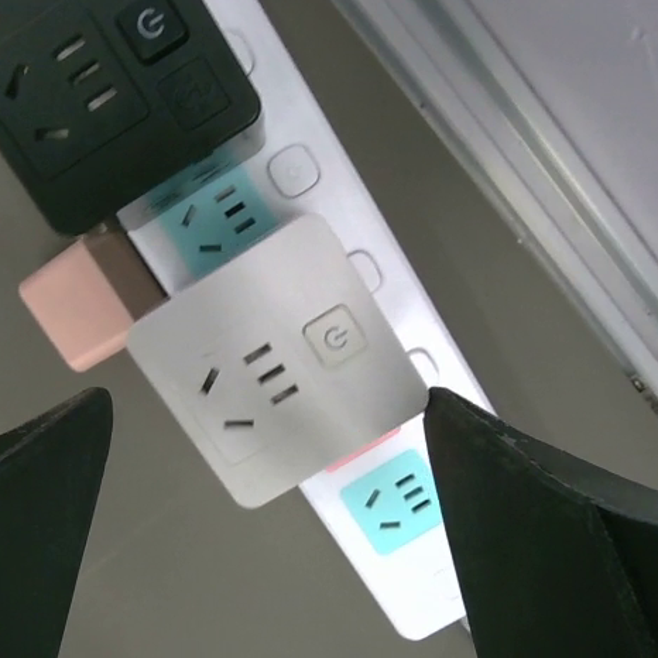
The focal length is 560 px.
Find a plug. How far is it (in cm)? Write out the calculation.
Position in the image: (276, 360)
Edges: (180, 422), (374, 305)
Size in pixels = sqrt((374 - 180)^2 + (422 - 305)^2) = 227 px
Actual size ≈ 5.8 cm
Depth = focal length * actual size / size in pixels = 560 * 5.8 / 227 = 14.3 cm
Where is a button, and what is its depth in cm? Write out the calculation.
Position in the image: (291, 167)
Edges: (282, 152), (305, 191)
Size in pixels = sqrt((305 - 282)^2 + (191 - 152)^2) = 45 px
Actual size ≈ 1.5 cm
Depth = focal length * actual size / size in pixels = 560 * 1.5 / 45 = 18.7 cm
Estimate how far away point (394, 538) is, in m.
0.216
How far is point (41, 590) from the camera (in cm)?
10.4
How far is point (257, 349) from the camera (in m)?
0.138
